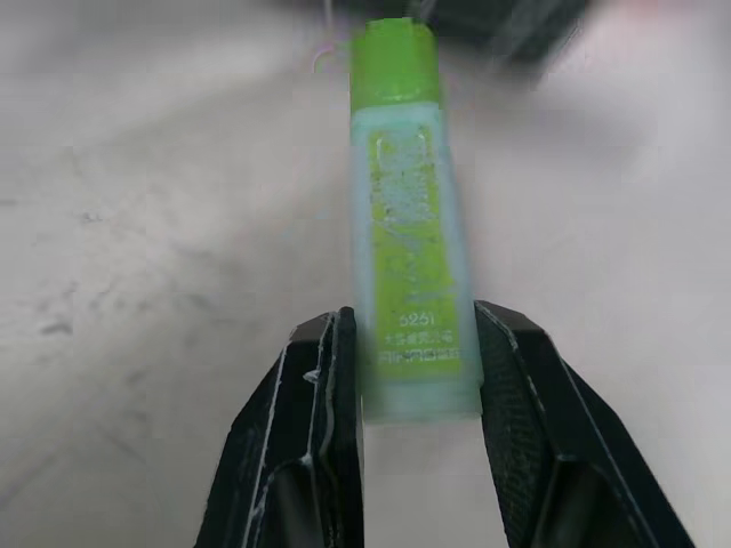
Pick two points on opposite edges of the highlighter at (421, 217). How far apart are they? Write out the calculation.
Real span ≈ 2.3 cm
Opposite edges: (352, 222), (460, 215)
Apparent span = √((460 − 352)² + (222 − 215)²) = 108 px
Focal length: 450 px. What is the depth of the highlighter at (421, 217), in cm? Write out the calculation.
Distance from the camera = focal length × real span ÷ apparent span = 450 × 2.3 ÷ 108 = 9.6 cm
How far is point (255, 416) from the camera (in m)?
0.064
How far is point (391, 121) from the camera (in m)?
0.105
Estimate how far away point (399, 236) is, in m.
0.093
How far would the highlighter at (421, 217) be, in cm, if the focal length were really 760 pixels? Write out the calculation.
Distance from the camera = focal length × real span ÷ apparent span = 760 × 2.3 ÷ 108 = 16.2 cm
